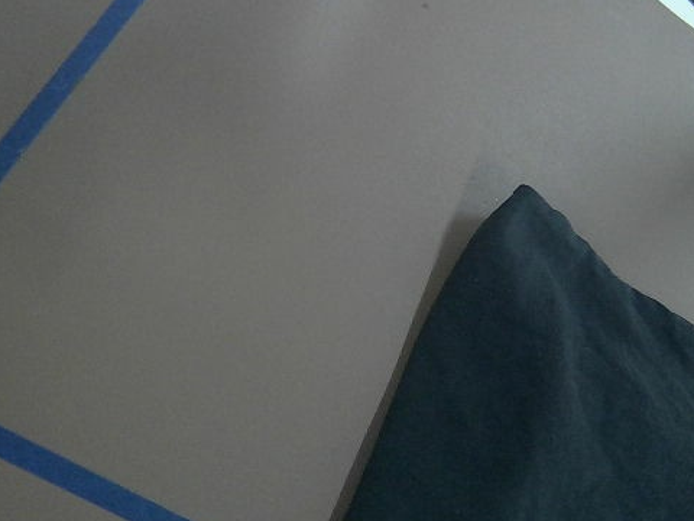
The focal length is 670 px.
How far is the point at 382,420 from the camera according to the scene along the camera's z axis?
1.044 ft

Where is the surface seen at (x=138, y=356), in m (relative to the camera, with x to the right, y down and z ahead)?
(-0.086, 0.040, 0.283)

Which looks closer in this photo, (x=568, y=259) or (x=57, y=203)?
(x=57, y=203)

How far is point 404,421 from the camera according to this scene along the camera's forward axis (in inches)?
12.47

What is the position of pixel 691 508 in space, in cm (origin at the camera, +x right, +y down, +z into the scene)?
(18.7, 13.4, 36.4)

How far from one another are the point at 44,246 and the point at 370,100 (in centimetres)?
16.9

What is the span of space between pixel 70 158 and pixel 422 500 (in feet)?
0.710

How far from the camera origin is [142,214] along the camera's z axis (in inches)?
11.52

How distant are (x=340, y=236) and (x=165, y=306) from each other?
0.087 meters

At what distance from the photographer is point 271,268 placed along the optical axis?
1.013 feet

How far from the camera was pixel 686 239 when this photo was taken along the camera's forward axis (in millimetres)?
403

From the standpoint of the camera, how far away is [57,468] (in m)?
0.265

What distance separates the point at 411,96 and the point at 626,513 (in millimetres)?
244

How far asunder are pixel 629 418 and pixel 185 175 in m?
0.261

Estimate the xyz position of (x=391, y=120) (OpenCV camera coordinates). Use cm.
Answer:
(2.3, -7.2, 34.4)

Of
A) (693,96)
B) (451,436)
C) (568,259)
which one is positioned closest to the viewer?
(451,436)

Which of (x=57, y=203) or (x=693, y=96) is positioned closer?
(x=57, y=203)

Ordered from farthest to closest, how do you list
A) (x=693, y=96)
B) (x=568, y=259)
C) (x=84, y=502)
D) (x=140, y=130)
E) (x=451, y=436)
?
(x=693, y=96) → (x=568, y=259) → (x=451, y=436) → (x=140, y=130) → (x=84, y=502)

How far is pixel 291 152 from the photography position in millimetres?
322

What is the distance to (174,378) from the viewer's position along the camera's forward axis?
28.6 centimetres

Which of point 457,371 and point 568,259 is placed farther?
point 568,259

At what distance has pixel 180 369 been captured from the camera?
11.31 inches

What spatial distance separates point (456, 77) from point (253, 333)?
7.00 inches
